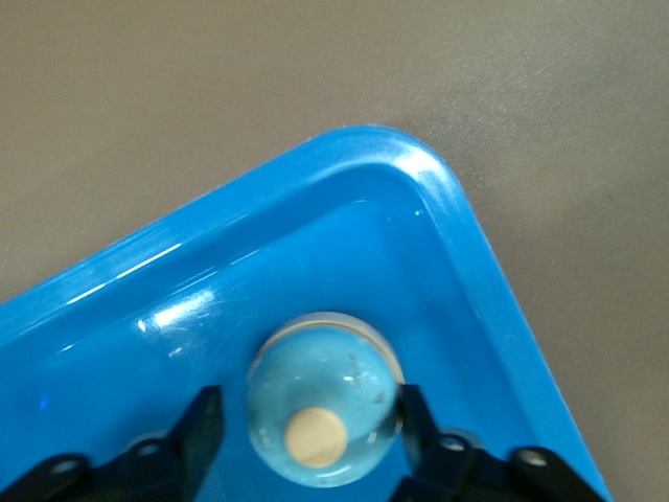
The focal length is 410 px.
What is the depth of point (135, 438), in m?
0.182
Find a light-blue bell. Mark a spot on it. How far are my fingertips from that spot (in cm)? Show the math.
Where the fingertips would meet: at (310, 400), depth ≈ 16.4 cm
Light-blue bell: at (325, 413), depth ≈ 13.6 cm
Ahead = object depth - fingertip depth = 13.6 - 16.4 = -2.8 cm
Right of the fingertips ≈ 0.7 cm
Down from the fingertips ≈ -0.5 cm
Total distance = sqrt(ahead^2 + right^2 + down^2) = sqrt((-2.8)^2 + 0.7^2 + (-0.5)^2) = 2.9 cm
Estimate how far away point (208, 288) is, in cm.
17.5
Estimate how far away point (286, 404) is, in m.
0.142
